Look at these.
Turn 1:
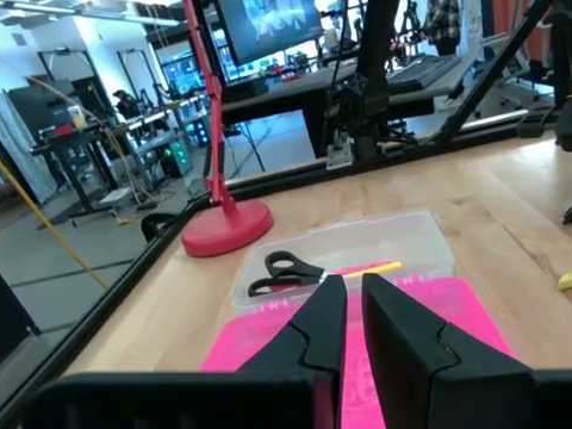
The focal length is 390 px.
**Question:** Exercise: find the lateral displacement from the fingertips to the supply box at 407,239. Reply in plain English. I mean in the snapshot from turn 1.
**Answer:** My estimate is 9.7 cm to the right.

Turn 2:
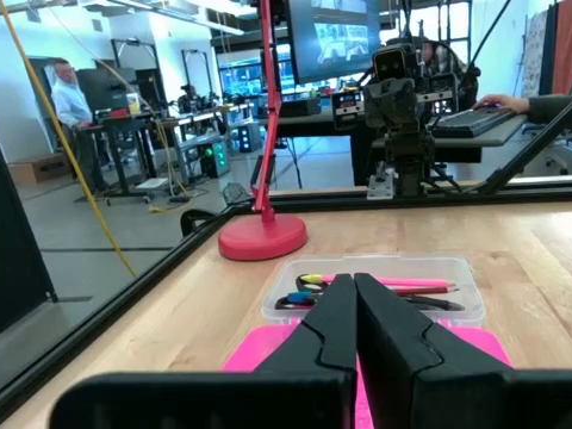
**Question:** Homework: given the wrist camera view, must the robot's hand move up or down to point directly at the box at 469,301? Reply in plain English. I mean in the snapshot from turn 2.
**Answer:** Down, as the camera sees it.

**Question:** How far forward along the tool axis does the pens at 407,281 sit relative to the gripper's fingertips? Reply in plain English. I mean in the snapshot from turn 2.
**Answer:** Something like 29.3 cm.

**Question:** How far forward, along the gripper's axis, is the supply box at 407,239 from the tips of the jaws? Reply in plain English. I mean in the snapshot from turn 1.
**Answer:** Around 32.1 cm forward.

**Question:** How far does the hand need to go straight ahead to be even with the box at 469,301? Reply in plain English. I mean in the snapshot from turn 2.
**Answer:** Estimated 25.5 cm.

